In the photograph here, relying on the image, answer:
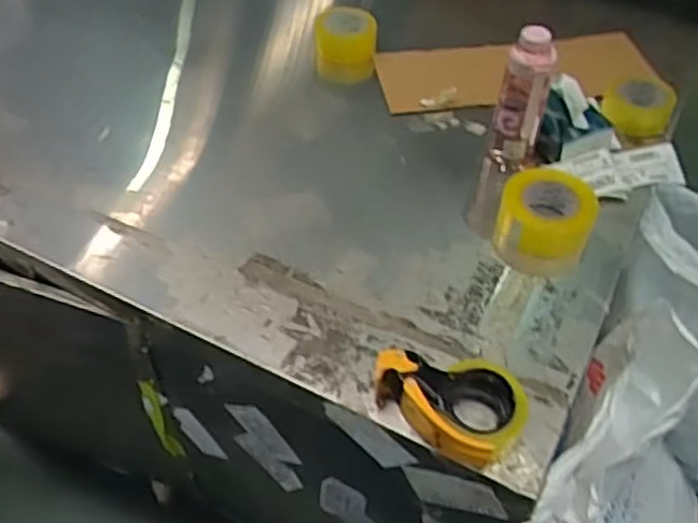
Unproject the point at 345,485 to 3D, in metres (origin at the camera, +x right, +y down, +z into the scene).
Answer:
(-0.005, 0.324, 1.021)

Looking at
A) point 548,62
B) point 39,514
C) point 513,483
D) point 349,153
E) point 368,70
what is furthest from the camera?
point 39,514

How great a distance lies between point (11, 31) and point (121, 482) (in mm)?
1102

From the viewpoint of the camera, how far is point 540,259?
1.047 meters

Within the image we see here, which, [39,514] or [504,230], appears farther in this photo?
[39,514]

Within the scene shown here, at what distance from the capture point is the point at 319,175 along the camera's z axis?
110.5cm

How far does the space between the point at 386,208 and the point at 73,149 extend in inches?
20.39

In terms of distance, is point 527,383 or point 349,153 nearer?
point 527,383

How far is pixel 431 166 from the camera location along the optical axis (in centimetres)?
114.9

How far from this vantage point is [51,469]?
1566 millimetres

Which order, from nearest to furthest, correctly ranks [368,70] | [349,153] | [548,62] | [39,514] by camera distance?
1. [548,62]
2. [349,153]
3. [368,70]
4. [39,514]

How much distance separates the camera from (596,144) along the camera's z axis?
1113mm

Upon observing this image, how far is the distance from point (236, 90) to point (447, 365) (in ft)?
2.408

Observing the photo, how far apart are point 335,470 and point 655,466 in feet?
2.019

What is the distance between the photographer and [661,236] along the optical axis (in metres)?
1.264

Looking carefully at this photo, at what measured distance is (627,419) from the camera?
125.5 centimetres

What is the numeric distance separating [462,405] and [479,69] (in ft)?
2.294

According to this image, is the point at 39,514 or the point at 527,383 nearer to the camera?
the point at 527,383

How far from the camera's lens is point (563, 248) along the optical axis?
1044mm

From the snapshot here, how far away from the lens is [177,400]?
112.5cm

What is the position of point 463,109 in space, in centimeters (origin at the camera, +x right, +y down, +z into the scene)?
(20.4, -27.2, 126.0)

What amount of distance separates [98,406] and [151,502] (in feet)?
0.795

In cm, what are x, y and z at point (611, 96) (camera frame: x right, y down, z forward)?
(47.3, -29.8, 127.5)
